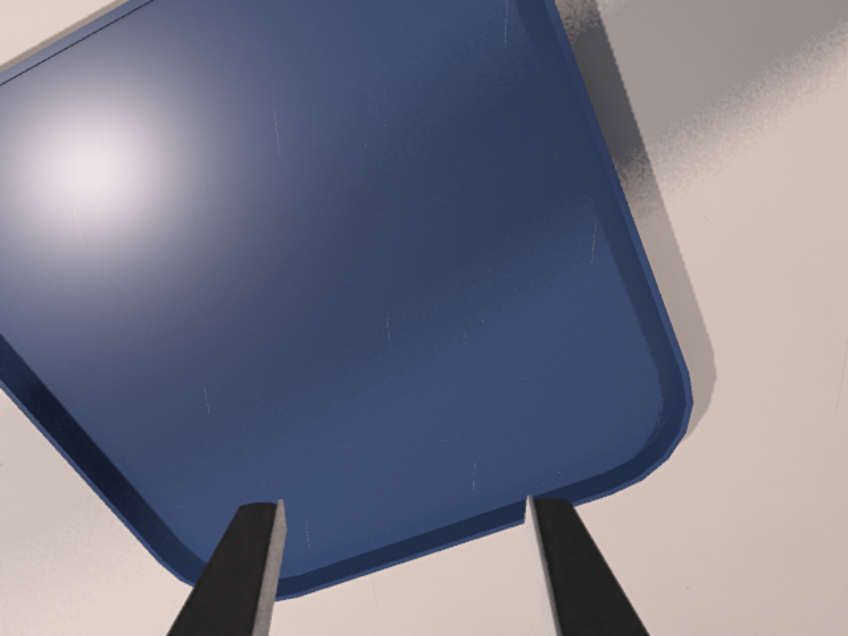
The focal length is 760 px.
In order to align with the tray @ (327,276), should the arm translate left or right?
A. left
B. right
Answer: A. left
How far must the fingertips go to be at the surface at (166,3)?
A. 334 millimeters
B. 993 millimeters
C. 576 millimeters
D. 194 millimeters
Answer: D. 194 millimeters
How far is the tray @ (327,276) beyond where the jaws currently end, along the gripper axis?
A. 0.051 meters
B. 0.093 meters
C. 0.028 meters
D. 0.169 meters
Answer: D. 0.169 meters
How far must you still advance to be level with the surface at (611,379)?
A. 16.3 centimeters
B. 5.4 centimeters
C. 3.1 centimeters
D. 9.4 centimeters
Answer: A. 16.3 centimeters
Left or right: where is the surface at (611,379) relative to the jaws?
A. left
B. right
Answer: B. right
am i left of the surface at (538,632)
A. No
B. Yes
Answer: B. Yes
